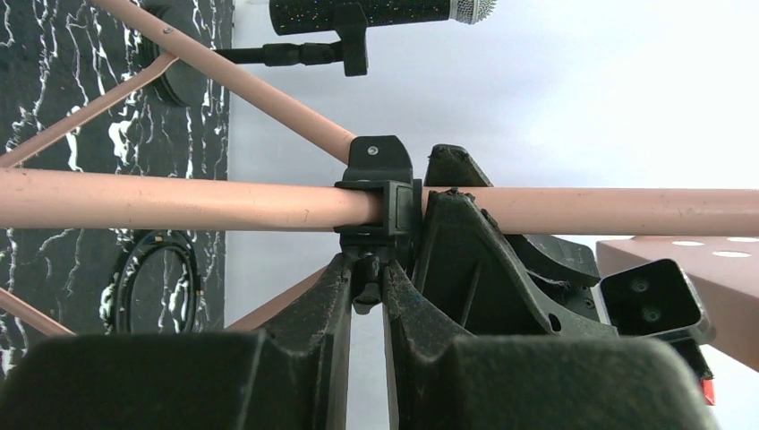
Would the copper pole seen at (171,200) sit on the right once the photo is rotated through 180 degrees?
yes

Suppose a pointer is wrongly resting on the black collar seen at (379,192) instead of the copper pole seen at (171,200). To fix it, should it slide left or right in the picture?
left

